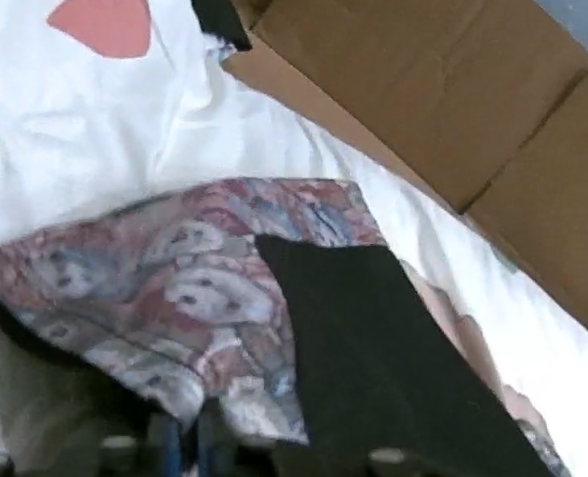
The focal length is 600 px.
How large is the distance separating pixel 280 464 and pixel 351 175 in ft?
1.30

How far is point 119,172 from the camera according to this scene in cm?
32.8

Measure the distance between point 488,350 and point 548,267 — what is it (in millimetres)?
228

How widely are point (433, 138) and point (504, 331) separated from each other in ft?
0.72

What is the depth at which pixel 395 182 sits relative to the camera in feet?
1.66

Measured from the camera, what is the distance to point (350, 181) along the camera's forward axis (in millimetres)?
441

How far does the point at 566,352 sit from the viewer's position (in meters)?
0.52

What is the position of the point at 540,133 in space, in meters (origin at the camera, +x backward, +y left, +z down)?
(-0.558, -0.249, -0.104)

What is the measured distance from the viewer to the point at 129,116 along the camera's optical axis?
1.141 feet

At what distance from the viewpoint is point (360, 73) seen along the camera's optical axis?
1.964 feet

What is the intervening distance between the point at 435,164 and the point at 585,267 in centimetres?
20.0

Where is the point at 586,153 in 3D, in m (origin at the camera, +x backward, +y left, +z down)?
(-0.547, -0.297, -0.085)

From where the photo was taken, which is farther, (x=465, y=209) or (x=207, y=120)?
(x=465, y=209)

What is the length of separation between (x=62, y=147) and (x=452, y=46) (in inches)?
15.67

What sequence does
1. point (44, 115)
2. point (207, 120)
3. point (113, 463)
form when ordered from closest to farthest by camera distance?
point (113, 463) < point (44, 115) < point (207, 120)

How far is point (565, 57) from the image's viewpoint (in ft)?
1.70

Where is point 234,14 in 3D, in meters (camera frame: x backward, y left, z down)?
(-0.528, 0.050, -0.207)

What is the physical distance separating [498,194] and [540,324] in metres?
0.15

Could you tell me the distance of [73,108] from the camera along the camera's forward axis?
325 millimetres

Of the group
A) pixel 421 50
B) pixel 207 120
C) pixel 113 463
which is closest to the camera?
pixel 113 463

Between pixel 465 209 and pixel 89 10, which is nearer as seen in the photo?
pixel 89 10

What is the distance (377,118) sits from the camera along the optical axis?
2.020 ft

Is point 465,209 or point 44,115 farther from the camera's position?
point 465,209
